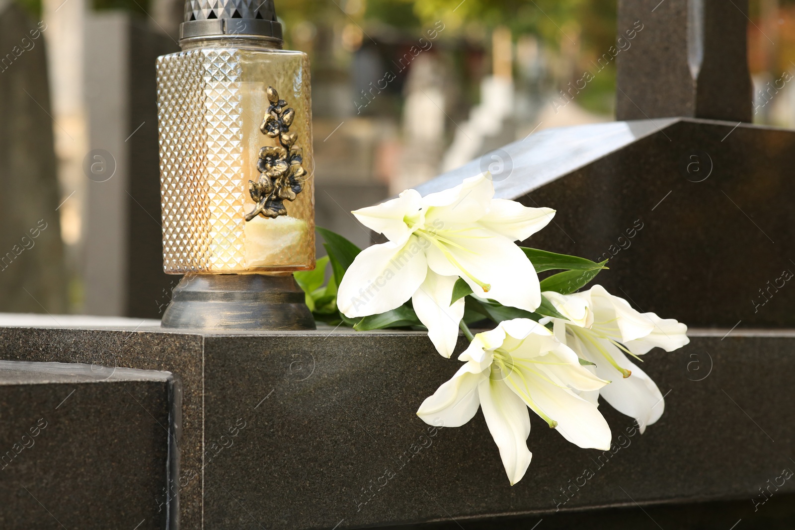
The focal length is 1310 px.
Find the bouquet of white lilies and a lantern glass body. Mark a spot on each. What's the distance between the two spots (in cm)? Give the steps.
Bouquet of white lilies: pixel (499, 288), depth ≈ 106.2 cm
Lantern glass body: pixel (230, 157), depth ≈ 113.1 cm
Gap across the image ≈ 25.4 cm
Depth gap = 113.1 − 106.2 = 6.9 cm
Straight-line distance = √(gap across the image² + depth gap²) = √(25.4² + 6.9²) = 26.3 cm
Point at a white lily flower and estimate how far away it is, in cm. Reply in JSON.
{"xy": [443, 257], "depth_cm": 108.0}
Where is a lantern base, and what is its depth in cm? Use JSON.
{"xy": [238, 303], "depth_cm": 112.3}
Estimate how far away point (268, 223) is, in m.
1.14
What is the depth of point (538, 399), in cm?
104.7
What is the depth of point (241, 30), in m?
1.14
